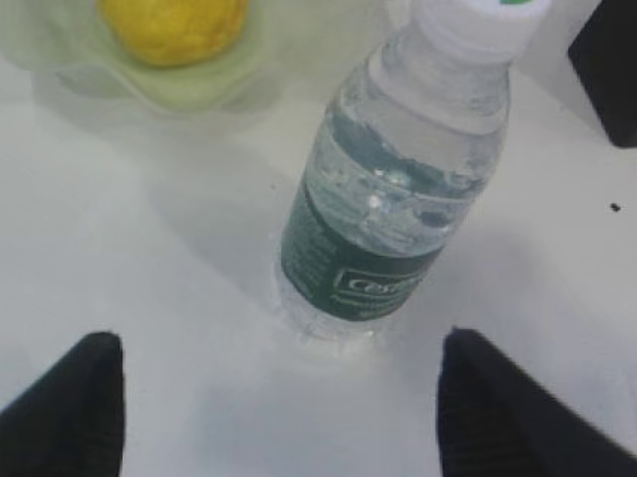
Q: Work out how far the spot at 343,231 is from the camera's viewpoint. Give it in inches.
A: 9.5
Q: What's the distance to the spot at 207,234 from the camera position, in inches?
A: 12.8
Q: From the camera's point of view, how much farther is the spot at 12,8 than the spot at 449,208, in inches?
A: 4.9
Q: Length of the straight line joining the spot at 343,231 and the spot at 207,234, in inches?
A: 3.9
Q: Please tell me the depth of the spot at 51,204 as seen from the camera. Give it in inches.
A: 12.5
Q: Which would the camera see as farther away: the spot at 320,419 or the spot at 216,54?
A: spot at 216,54
